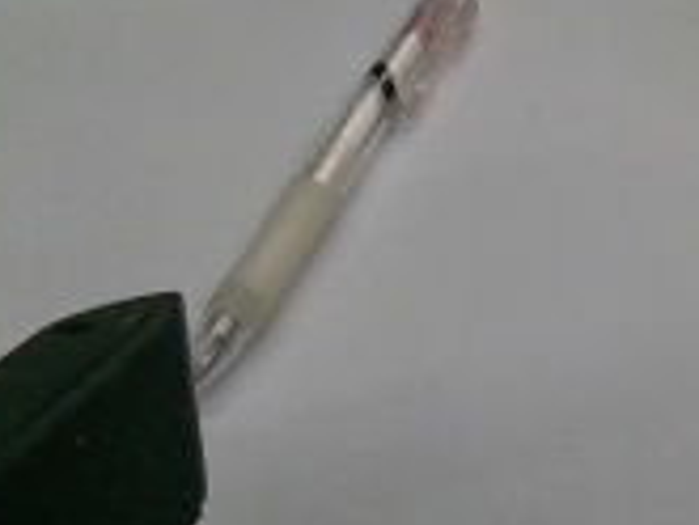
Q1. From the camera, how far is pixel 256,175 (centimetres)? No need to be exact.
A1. 22

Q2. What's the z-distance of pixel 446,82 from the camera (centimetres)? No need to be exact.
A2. 24

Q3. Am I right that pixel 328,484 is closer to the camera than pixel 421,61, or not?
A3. Yes.

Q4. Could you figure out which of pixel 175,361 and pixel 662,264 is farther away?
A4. pixel 662,264

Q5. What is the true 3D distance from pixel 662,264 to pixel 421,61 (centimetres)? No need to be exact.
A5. 8

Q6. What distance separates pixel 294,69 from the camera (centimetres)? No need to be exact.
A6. 24

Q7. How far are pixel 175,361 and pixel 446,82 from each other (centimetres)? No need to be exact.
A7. 17

